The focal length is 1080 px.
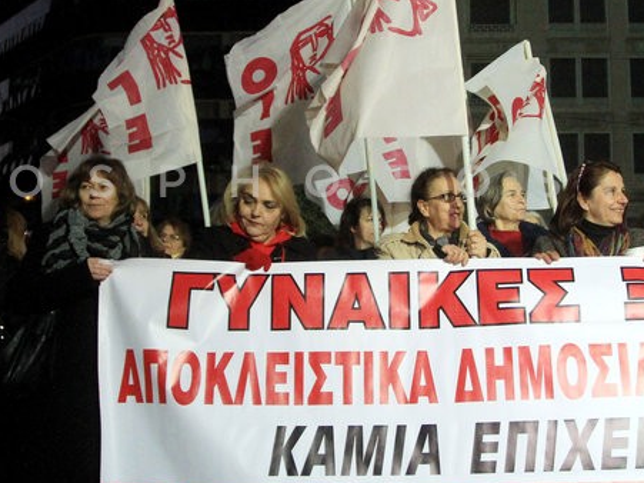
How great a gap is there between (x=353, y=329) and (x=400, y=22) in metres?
1.79

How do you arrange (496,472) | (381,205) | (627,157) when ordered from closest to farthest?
(496,472)
(381,205)
(627,157)

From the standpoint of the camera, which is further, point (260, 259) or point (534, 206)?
point (534, 206)

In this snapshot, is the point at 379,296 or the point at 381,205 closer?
the point at 379,296

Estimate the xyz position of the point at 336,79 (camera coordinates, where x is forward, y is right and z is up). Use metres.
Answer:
(5.62, 0.07, 0.85)

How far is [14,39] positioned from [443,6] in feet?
156

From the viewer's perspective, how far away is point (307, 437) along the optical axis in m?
4.40

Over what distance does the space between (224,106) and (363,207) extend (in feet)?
122

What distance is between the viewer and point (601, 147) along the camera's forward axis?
133 ft

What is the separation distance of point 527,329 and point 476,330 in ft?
0.70

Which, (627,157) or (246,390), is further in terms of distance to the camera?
(627,157)

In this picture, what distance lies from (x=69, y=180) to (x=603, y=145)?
3769 cm

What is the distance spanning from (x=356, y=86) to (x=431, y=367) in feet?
5.49

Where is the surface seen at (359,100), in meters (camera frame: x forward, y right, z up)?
(5.40, 0.19, 0.71)

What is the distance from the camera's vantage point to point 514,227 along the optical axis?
5.88 meters

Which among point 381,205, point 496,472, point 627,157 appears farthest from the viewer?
point 627,157

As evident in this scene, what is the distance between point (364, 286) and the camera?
4.62 m

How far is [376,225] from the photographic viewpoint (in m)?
6.03

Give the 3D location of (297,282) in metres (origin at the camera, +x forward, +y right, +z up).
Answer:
(4.67, -0.10, -0.17)

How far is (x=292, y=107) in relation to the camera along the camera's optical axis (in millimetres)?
8402

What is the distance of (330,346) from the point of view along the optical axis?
4.51 meters

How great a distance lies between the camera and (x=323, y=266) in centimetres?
469

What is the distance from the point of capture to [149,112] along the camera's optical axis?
8.60m
